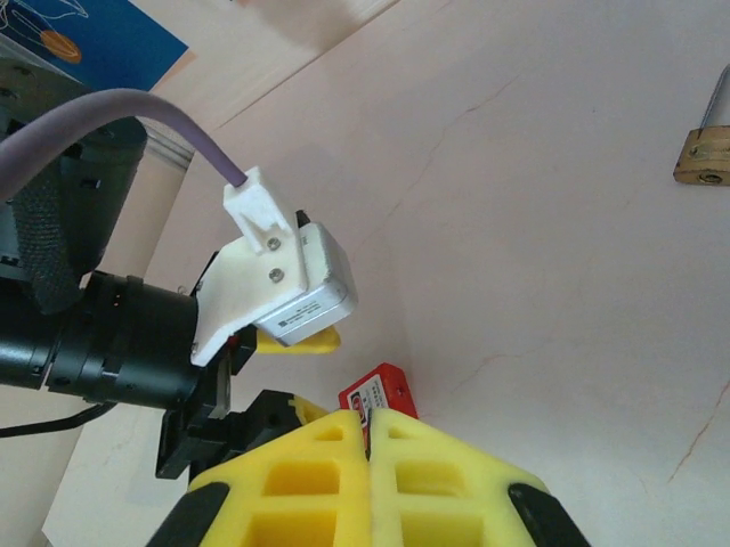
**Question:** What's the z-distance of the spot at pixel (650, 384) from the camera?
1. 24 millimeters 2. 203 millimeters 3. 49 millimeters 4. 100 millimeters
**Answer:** 2. 203 millimeters

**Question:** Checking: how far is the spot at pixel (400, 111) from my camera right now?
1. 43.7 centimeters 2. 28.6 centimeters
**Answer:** 1. 43.7 centimeters

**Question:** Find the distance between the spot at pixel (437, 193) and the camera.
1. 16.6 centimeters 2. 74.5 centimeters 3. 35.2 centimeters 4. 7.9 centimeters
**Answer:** 3. 35.2 centimeters

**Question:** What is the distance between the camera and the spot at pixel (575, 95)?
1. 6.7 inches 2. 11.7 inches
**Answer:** 2. 11.7 inches

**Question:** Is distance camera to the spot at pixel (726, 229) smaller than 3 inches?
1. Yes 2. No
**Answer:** 2. No

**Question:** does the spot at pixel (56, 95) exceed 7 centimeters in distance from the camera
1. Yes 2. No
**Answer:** 1. Yes

